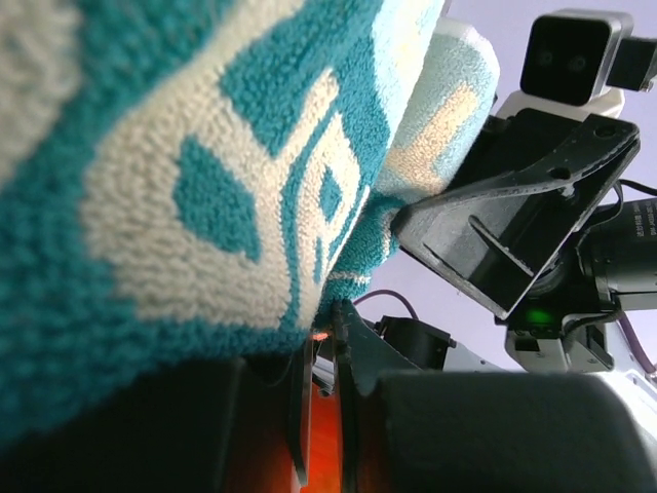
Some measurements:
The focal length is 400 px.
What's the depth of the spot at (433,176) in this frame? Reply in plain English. The depth is 15.4 cm.
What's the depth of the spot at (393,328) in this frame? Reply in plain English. The depth is 46.8 cm.
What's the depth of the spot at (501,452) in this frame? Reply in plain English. The depth is 3.0 cm.
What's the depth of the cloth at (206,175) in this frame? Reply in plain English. The depth is 6.0 cm.
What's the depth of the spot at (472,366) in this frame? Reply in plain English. The depth is 45.7 cm.
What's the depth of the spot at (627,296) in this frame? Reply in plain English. The depth is 25.7 cm.
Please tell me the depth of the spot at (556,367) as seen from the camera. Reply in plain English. I'd say 29.2 cm.
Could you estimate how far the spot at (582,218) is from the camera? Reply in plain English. About 17.8 cm.
